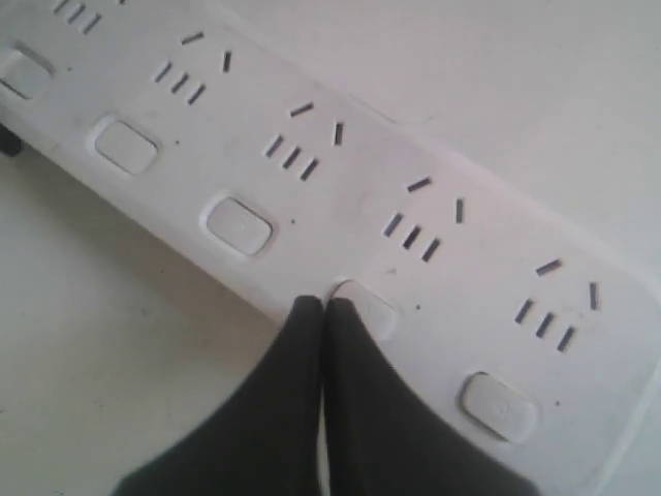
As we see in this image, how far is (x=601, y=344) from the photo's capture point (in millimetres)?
130

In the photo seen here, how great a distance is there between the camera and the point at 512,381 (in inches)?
4.98

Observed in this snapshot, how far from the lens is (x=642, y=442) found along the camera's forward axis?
5.88 inches

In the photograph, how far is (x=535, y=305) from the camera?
132 millimetres

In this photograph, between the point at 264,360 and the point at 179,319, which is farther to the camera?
the point at 179,319

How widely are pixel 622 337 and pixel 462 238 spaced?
0.047 m

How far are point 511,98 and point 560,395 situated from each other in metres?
0.106

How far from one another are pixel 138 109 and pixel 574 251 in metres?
0.126

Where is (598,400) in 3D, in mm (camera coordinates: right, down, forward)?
(66, 43, 126)

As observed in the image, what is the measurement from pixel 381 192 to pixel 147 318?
0.089 metres

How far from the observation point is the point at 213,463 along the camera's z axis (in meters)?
0.064

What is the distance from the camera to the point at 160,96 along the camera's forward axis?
146 millimetres

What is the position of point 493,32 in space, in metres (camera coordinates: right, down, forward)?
(0.062, -0.073, 0.194)

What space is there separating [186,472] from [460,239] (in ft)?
0.311

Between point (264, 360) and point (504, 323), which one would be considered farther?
point (504, 323)

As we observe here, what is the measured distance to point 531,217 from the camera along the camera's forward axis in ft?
0.457

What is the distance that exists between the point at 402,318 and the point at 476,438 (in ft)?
0.107

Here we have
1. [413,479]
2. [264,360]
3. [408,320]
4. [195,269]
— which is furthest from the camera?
[195,269]

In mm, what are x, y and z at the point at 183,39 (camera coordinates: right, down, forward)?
(-43, -55, 152)

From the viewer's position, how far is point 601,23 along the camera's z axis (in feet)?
0.633

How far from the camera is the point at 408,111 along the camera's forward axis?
18.6 cm

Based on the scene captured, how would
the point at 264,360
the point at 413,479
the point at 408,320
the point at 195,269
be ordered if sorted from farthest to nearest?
the point at 195,269 > the point at 408,320 > the point at 264,360 > the point at 413,479

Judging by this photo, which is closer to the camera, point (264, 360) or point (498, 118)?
point (264, 360)
